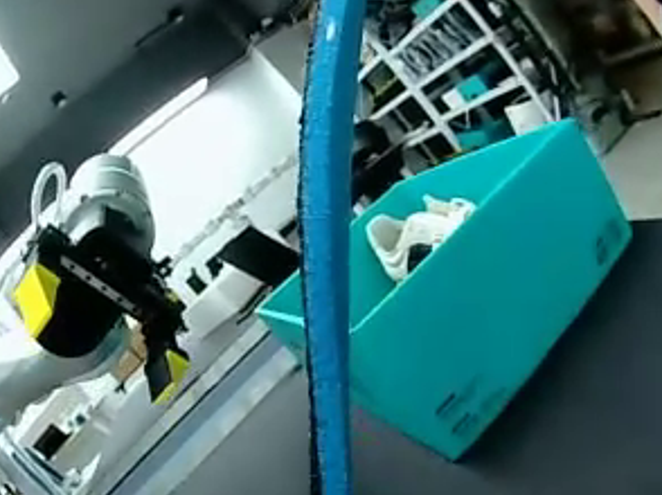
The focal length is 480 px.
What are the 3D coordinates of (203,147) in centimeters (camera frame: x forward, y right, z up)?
(469.4, -128.8, 106.6)

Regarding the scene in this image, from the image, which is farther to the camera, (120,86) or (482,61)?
(120,86)

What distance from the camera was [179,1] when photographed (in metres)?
4.356

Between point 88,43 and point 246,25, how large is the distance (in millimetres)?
1783

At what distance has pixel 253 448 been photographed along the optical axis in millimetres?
627

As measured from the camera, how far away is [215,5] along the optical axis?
15.783 ft

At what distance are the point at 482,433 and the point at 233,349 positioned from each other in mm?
1091

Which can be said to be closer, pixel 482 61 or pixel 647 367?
pixel 647 367

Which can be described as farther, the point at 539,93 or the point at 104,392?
the point at 104,392

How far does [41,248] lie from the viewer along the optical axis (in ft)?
0.884

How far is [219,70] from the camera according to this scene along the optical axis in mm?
4812

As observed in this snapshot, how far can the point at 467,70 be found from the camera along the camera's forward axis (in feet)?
11.732

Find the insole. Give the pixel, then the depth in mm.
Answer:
(332, 295), 77 mm

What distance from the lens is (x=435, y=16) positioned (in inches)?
121.83

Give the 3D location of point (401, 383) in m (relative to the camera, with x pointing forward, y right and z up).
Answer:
(0.318, 0.050, -0.094)

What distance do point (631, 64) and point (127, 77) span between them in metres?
5.300

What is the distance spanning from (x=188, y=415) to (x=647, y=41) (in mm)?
5391

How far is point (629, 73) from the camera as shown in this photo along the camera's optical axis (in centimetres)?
392.6
